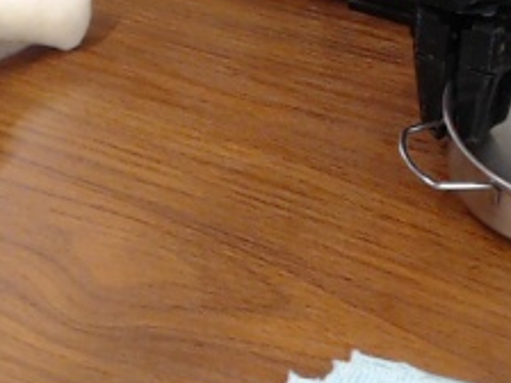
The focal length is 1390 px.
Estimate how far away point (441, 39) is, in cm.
50.1
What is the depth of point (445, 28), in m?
0.50
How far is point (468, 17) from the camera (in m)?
0.50
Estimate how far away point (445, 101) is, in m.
0.52
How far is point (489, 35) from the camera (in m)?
0.49
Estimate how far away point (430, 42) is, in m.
0.50
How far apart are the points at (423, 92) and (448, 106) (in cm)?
1.5
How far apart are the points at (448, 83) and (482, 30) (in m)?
0.04
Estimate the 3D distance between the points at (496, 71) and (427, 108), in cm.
3.5
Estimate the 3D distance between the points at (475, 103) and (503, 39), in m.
0.03
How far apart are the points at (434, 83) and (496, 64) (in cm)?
2.8
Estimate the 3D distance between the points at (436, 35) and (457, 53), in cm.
2.4
